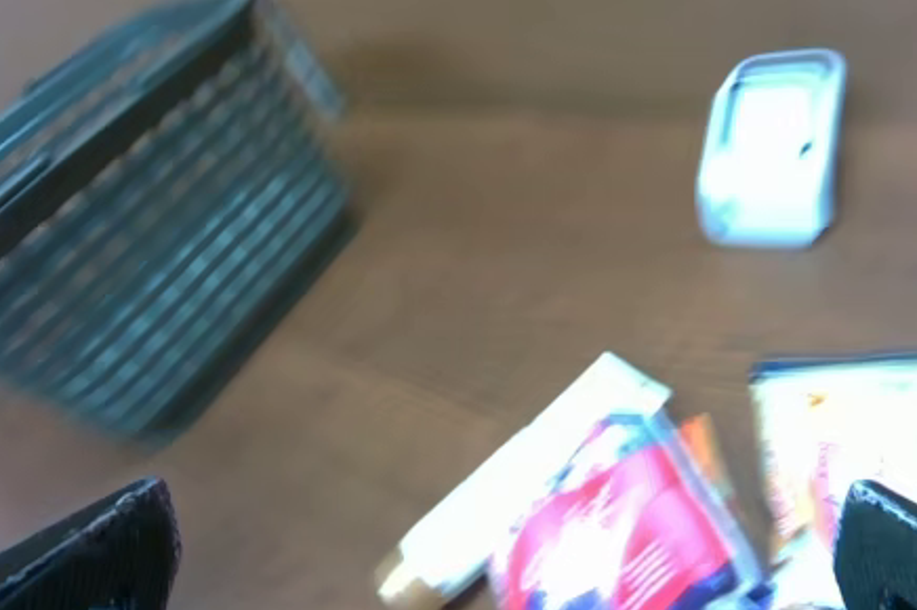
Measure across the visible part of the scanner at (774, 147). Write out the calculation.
Real size ≈ 9.8 cm
Endpoints: (703, 141), (835, 153)
Apparent size = √((835 - 703)² + (153 - 141)²) = 133 px
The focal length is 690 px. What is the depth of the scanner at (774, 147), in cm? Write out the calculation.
Depth = focal length · real size / apparent size = 690 · 9.8 / 133 = 50.8 cm
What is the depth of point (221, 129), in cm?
62.1
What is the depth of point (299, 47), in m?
1.019
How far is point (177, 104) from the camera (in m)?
0.580
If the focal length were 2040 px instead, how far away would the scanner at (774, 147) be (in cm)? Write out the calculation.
Depth = focal length · real size / apparent size = 2040 · 9.8 / 133 = 150.3 cm
